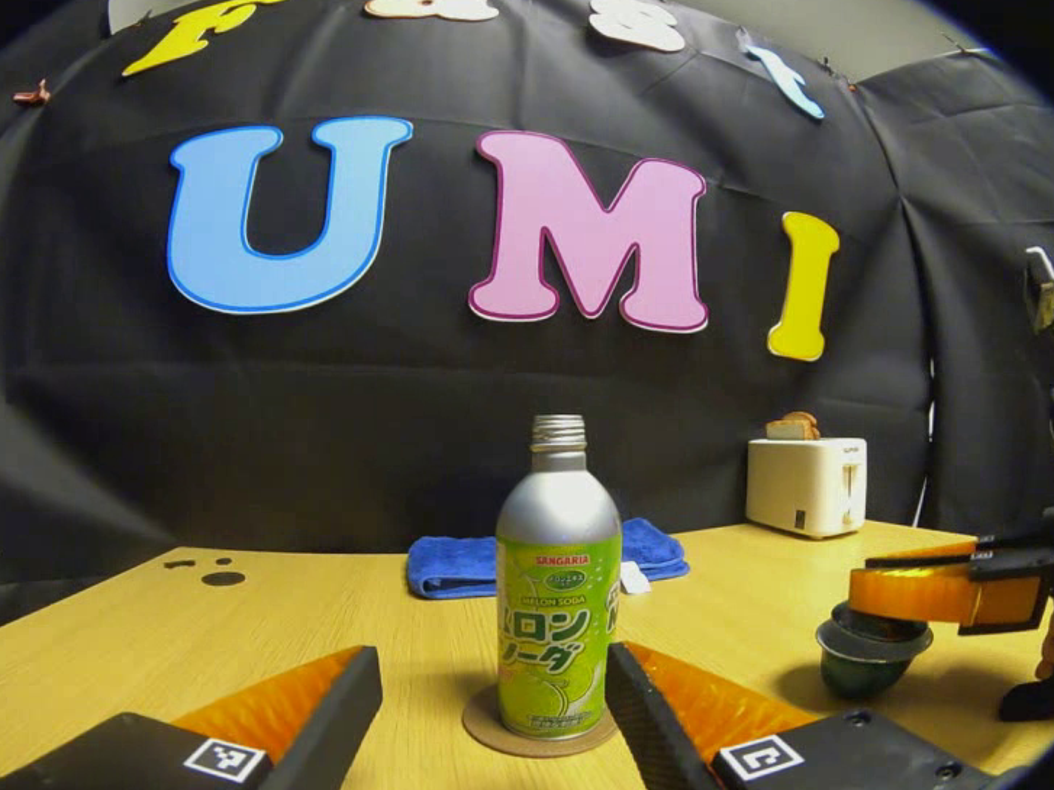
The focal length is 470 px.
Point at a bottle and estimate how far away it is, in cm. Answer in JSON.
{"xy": [560, 522], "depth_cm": 19.1}
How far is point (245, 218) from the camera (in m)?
0.431
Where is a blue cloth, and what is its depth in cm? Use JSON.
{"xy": [451, 563], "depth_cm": 49.6}
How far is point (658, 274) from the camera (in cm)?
56.2
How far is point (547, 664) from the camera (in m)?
0.192
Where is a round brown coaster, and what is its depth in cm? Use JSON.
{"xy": [496, 737], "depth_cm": 20.3}
